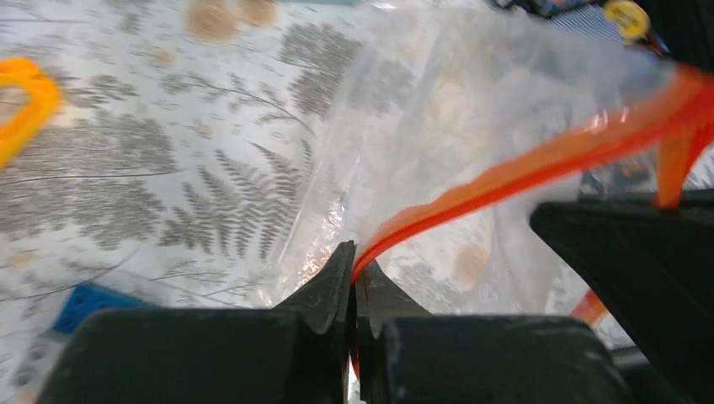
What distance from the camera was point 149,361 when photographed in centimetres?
3.1

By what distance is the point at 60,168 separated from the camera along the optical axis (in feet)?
0.880

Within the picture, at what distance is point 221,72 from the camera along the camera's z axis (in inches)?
11.95

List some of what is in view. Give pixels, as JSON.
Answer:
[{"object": "zipper strip", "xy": [539, 160]}, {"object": "blue block", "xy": [84, 307]}]

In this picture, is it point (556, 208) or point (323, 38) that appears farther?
point (323, 38)

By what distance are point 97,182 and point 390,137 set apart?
0.802 ft

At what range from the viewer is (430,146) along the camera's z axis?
13.94 inches

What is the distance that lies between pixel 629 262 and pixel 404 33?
0.302 m

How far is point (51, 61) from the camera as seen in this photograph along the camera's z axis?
270 mm

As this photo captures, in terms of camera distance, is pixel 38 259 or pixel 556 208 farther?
pixel 38 259

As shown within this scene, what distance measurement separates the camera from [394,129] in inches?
13.56

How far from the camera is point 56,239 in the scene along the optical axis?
26.5cm

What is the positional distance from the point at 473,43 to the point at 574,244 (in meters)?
0.305

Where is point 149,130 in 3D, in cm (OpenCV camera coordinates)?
(-16.7, -6.0, 28.6)

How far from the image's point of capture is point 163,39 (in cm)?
29.2

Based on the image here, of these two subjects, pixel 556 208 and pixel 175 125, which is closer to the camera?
pixel 556 208

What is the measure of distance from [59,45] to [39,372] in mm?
233

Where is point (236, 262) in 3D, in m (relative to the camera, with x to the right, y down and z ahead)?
(-0.102, 0.047, 0.300)
